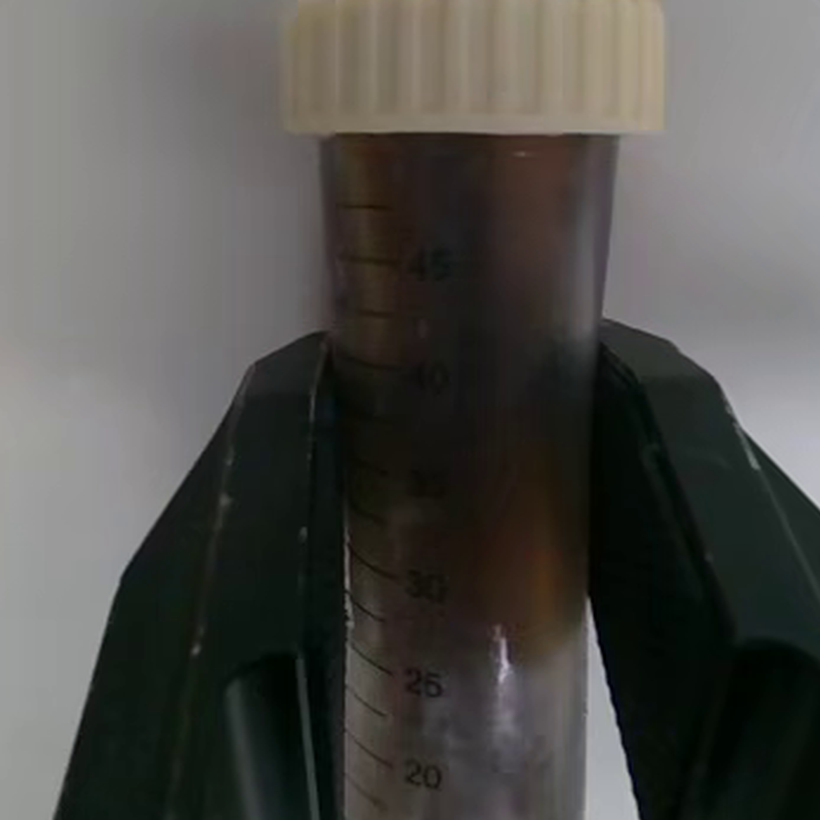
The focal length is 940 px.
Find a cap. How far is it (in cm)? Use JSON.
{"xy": [506, 55], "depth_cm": 7.2}
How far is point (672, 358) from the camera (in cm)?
8.2
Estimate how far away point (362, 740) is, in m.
0.088
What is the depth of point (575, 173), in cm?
7.7
